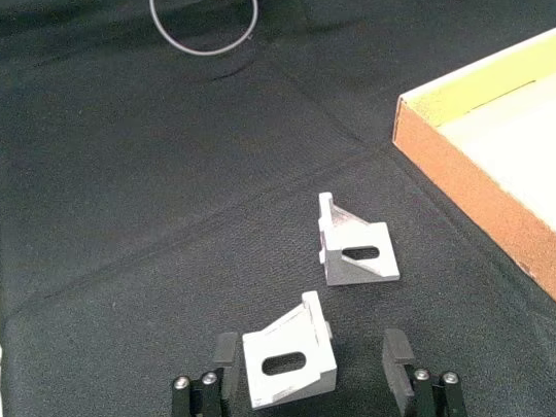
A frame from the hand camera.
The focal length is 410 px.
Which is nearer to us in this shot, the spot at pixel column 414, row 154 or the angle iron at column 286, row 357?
The angle iron at column 286, row 357.
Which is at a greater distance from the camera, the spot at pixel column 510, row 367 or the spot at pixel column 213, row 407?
The spot at pixel column 510, row 367.
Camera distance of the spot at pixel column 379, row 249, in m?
Approx. 0.228 m.
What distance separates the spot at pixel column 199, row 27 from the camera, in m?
Approx. 0.398 m.
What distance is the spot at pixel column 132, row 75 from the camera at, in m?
Approx. 0.360 m.
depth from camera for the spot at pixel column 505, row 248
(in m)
Approx. 0.226 m.
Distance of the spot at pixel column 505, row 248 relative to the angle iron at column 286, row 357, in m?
Approx. 0.136 m.
